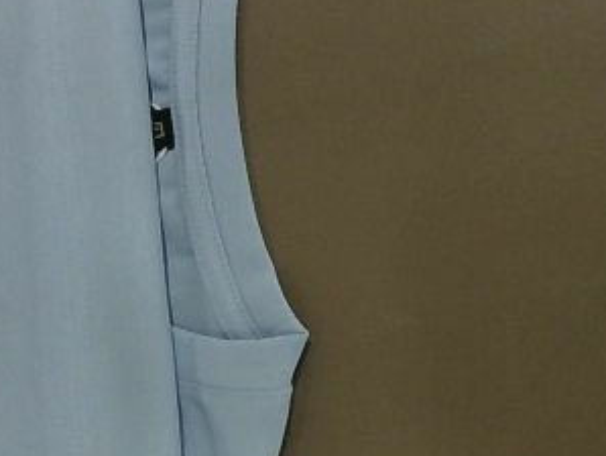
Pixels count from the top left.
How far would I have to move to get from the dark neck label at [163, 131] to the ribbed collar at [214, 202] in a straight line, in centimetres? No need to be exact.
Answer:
3
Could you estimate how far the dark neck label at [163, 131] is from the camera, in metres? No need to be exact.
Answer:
0.34
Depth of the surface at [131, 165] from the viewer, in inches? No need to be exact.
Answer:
14
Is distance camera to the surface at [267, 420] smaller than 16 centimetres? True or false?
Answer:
False
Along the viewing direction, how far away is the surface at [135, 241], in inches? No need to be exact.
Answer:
13
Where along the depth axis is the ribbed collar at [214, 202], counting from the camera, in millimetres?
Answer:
331
